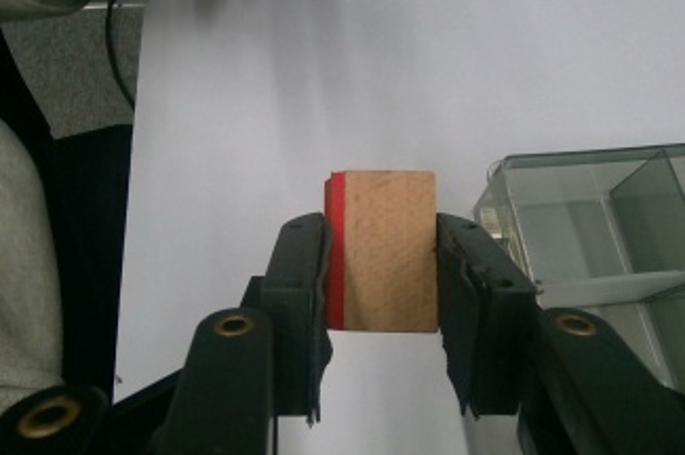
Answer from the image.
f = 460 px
> What is the longest dimension of the small wooden block at (380,203)? A rough figure will do.
3cm
> Tell me the width of the small wooden block at (380,203) in the real world. A rough figure will do.
2cm
